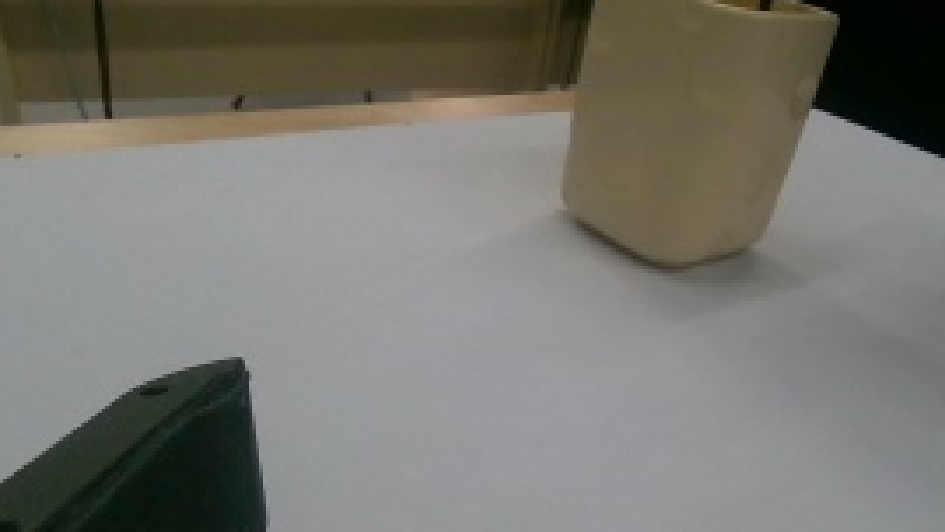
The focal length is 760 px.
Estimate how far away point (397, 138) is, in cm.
43.0
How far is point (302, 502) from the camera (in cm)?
19.7
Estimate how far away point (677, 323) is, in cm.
30.8
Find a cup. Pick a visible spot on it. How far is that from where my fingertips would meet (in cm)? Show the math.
Where the fingertips would meet: pixel (624, 392), depth ≈ 11.2 cm
Cup: pixel (701, 68), depth ≈ 29.1 cm
Forward = object depth − fingertip depth = 29.1 − 11.2 = 17.9 cm
Right of the fingertips ≈ 4.6 cm
Down from the fingertips ≈ -12.1 cm
Total distance = √(forward² + right² + down²) = √(17.9² + 4.6² + (-12.1)²) = 22.1 cm
